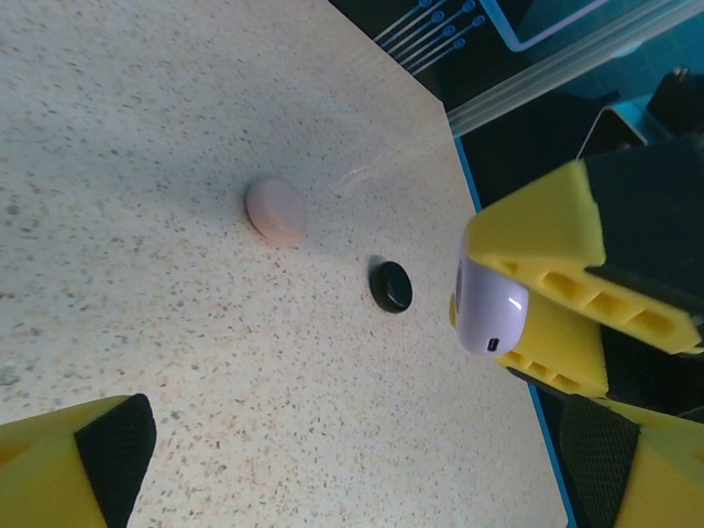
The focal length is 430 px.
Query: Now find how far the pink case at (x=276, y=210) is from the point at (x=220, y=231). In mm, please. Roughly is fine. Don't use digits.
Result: Forty-one millimetres
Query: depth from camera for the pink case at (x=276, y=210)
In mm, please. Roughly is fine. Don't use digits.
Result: Two hundred ninety-two millimetres
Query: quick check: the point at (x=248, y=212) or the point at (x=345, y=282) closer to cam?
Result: The point at (x=248, y=212)
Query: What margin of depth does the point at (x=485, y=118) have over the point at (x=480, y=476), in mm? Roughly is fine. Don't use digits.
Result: Three hundred fifty-two millimetres
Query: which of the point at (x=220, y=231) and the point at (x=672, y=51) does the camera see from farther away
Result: The point at (x=672, y=51)
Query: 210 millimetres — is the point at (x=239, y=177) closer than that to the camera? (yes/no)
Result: No
